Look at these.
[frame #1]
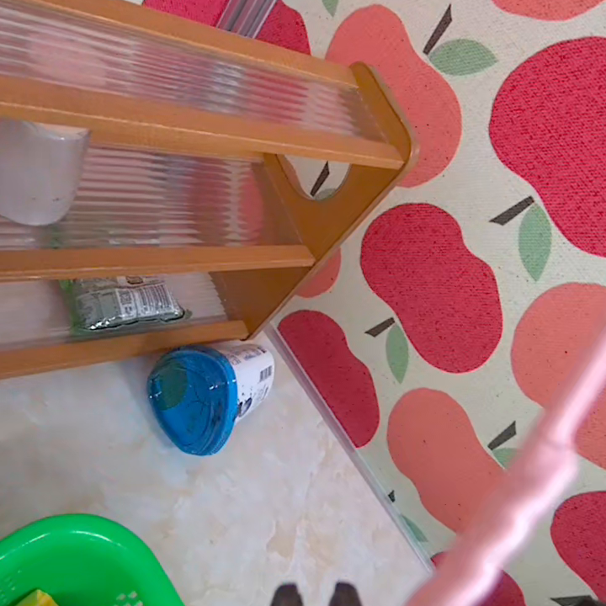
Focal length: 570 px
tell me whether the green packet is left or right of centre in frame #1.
left
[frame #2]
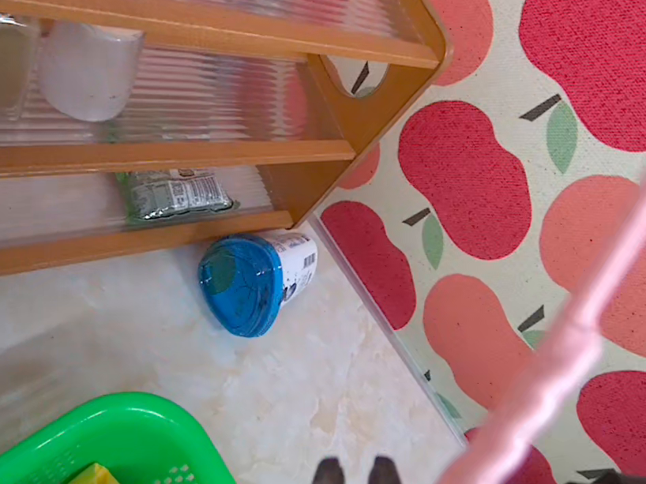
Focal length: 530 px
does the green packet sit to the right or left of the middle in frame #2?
left
